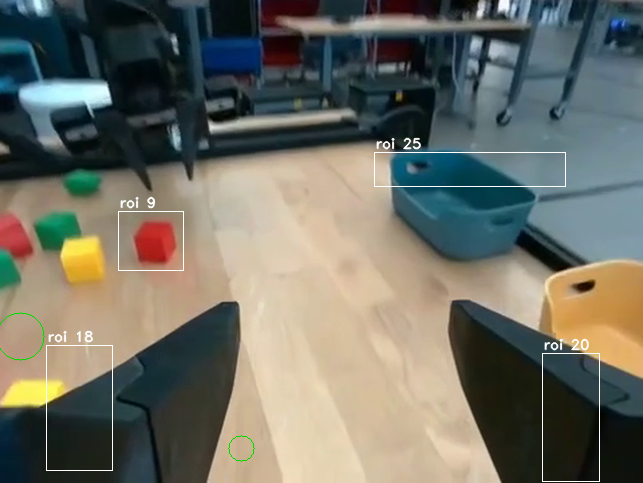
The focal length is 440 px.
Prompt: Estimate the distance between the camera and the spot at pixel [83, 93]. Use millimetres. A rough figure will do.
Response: In camera coordinates, the spot at pixel [83, 93] has a depth of 1815 mm.

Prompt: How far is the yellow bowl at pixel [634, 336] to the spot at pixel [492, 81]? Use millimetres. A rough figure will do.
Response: The real-world distance between the yellow bowl at pixel [634, 336] and the spot at pixel [492, 81] is approximately 4761 mm.

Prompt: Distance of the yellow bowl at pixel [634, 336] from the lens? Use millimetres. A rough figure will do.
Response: Along the camera's viewing axis, the yellow bowl at pixel [634, 336] is 342 mm out.

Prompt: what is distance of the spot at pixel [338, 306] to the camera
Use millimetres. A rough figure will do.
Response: The depth of the spot at pixel [338, 306] is 376 mm.

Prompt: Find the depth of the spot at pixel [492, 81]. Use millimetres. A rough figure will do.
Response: Along the camera's viewing axis, the spot at pixel [492, 81] is 4525 mm out.

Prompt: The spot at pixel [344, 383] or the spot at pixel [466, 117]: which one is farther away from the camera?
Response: Of the spot at pixel [344, 383] and the spot at pixel [466, 117], the more remote from the camera is the spot at pixel [466, 117].

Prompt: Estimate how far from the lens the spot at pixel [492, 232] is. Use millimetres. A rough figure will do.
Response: The image puts the spot at pixel [492, 232] at a depth of 417 mm.

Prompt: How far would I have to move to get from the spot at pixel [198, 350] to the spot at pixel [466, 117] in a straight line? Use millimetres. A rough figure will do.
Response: Measured point to point, the spot at pixel [198, 350] and the spot at pixel [466, 117] are 3869 mm apart.

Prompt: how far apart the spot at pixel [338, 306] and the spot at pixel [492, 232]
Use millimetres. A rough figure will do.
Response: The spot at pixel [492, 232] lies at a distance from the spot at pixel [338, 306] of about 165 mm.

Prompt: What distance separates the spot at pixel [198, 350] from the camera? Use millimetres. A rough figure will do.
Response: In camera coordinates, the spot at pixel [198, 350] has a depth of 79 mm.

